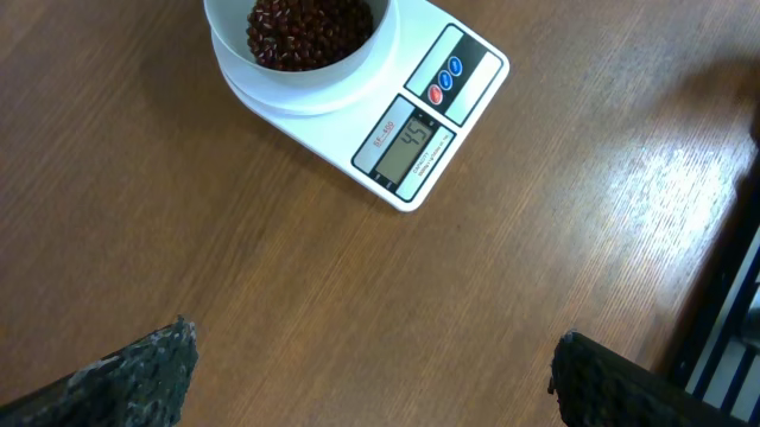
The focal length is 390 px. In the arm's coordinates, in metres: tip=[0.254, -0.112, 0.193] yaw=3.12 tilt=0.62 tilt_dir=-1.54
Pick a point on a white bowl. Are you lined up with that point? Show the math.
White bowl: pixel (230, 21)
Spot straight below the gripper: (388, 301)
Gap right in the picture ≈ -0.107 m
Gap up in the picture ≈ 0.191 m
Picture right, in the arm's axes = (cos(yaw), sin(yaw)) = (cos(3.12), sin(3.12)) = (-1.000, 0.022)
Picture up, in the arm's axes = (-sin(yaw), cos(yaw)) = (-0.022, -1.000)
Move = gap right × picture right + gap up × picture up = -0.107 × (-1.000, 0.022) + 0.191 × (-0.022, -1.000) = (0.103, -0.193) m
New position = tip + move = (0.254, -0.112) + (0.103, -0.193) = (0.357, -0.305) m
Distance to move = √(0.103² + (-0.193)²) = 0.219 m
Lined up (within 0.02 m)? 0.219 ≥ 0.02, so no
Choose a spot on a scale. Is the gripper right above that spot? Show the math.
Scale: pixel (384, 120)
Spot straight below the gripper: (388, 301)
Gap right in the picture ≈ -0.003 m
Gap up in the picture ≈ 0.137 m
Picture right, in the arm's axes = (cos(yaw), sin(yaw)) = (cos(3.12), sin(3.12)) = (-1.000, 0.022)
Picture up, in the arm's axes = (-sin(yaw), cos(yaw)) = (-0.022, -1.000)
Move = gap right × picture right + gap up × picture up = -0.003 × (-1.000, 0.022) + 0.137 × (-0.022, -1.000) = (0.000, -0.137) m
New position = tip + move = (0.254, -0.112) + (0.000, -0.137) = (0.254, -0.249) m
Distance to move = √(0.000² + (-0.137)²) = 0.137 m
Lined up (within 0.02 m)? 0.137 ≥ 0.02, so no
